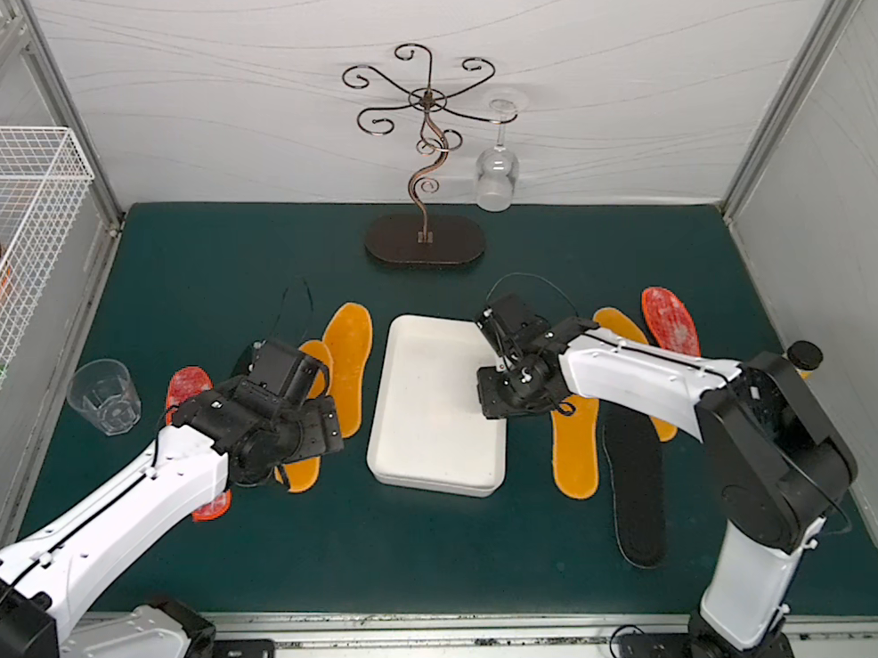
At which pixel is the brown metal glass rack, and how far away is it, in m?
(393, 240), 1.183 m
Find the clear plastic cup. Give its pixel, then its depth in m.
(82, 383), 0.945 m
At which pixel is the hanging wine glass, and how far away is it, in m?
(498, 168), 0.990 m
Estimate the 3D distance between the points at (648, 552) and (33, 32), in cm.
112.5
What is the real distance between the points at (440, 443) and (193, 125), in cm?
67.0
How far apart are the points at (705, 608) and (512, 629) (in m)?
0.237
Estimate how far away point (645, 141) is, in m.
1.175
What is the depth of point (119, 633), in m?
0.570
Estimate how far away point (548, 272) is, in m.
1.169
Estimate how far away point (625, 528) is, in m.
0.855
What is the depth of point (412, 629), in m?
0.800
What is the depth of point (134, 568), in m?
0.502
